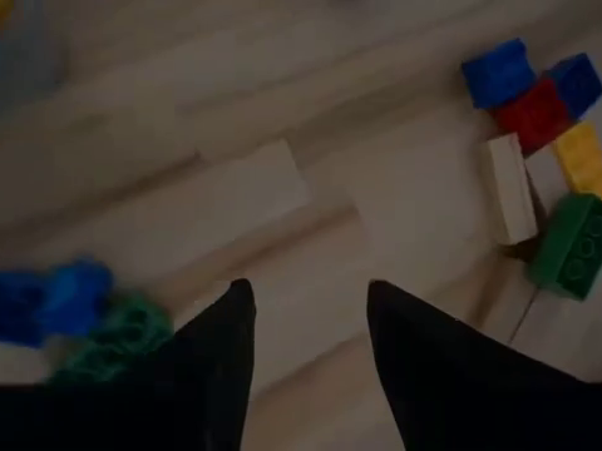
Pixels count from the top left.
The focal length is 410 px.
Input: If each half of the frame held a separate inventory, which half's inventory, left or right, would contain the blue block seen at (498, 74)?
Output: right
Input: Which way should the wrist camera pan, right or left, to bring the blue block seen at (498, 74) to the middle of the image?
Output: right
